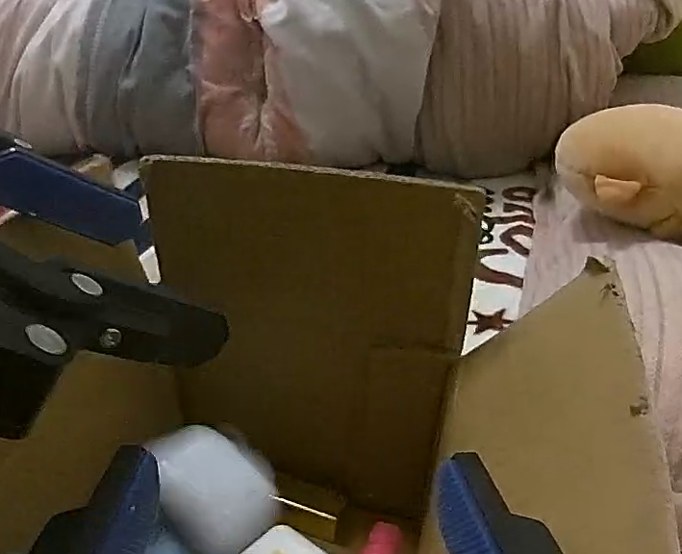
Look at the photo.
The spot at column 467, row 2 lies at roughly 51.0 cm from the camera.
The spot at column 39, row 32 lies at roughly 59.5 cm from the camera.
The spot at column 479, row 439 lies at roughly 17.0 cm from the camera.
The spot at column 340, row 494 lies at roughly 27.4 cm from the camera.
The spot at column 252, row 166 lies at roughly 20.3 cm from the camera.
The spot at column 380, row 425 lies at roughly 24.6 cm from the camera.
